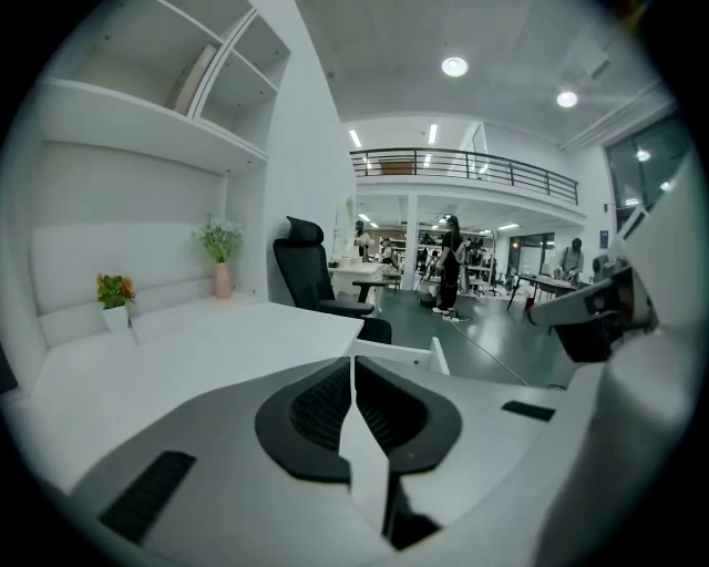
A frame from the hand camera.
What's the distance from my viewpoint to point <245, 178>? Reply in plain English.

The scene depth at point <245, 178> is 50.3 centimeters.

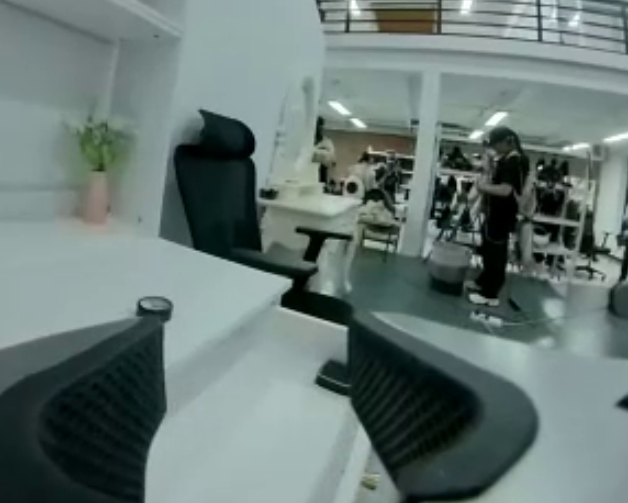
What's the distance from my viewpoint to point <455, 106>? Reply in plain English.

The scene depth at point <455, 106> is 447.3 centimeters.

